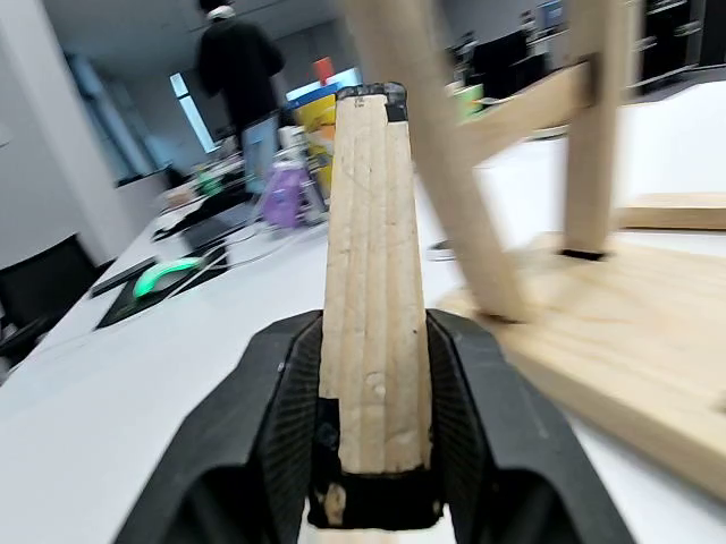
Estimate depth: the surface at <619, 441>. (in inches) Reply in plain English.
The camera is separated from the surface at <619, 441> by 6.3 inches.

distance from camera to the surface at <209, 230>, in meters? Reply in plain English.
Seen from the camera, the surface at <209, 230> lies at a depth of 0.955 meters.

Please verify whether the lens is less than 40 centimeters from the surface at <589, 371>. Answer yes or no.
yes

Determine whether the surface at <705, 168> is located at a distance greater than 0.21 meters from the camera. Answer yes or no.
yes

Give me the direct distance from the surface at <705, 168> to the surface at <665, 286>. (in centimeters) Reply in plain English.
As the crow flies, the surface at <705, 168> to the surface at <665, 286> is 26.4 centimeters.

